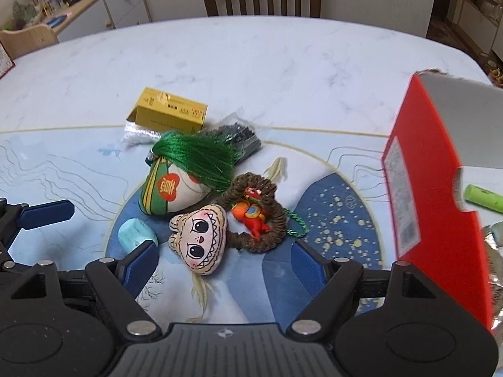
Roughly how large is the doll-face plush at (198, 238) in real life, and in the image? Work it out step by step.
True size ≈ 4.9 cm
Opposite edges: (198, 209), (198, 274)
Size in the image = 274 - 209 = 65 px
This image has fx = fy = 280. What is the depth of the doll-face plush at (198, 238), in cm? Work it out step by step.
Depth = focal length * true size / size in the image = 280 * 4.9 / 65 = 21.1 cm
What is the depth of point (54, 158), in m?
0.32
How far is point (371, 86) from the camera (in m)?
0.32
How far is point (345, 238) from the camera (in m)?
0.22
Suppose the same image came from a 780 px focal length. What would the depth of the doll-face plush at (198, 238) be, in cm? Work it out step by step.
Depth = focal length * true size / size in the image = 780 * 4.9 / 65 = 58.8 cm
